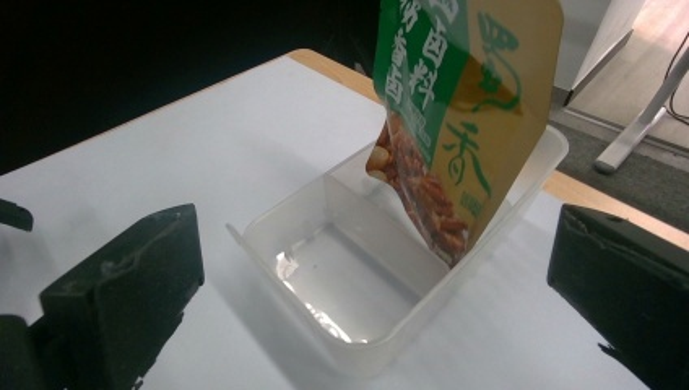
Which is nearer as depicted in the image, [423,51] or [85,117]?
[423,51]

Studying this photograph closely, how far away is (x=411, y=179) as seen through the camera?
0.877ft

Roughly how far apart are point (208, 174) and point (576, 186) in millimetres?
401

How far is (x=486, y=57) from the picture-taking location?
0.509 feet

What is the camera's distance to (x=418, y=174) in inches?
9.81

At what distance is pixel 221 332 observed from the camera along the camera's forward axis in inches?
10.73

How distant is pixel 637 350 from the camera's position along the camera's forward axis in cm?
6.5

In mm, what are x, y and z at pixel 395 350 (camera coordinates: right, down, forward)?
(34, 102, 231)

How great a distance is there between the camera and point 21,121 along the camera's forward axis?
0.923 metres

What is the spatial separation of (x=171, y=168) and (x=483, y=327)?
357 millimetres

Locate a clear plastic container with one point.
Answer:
[358, 333]

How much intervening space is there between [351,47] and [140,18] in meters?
0.822

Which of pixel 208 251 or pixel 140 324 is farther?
pixel 208 251

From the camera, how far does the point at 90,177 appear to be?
1.304ft

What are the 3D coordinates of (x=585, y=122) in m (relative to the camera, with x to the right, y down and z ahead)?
(1.013, -0.301, 1.468)

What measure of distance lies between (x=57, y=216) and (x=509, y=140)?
0.423 meters

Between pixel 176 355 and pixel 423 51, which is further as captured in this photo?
pixel 176 355

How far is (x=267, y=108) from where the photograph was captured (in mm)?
477
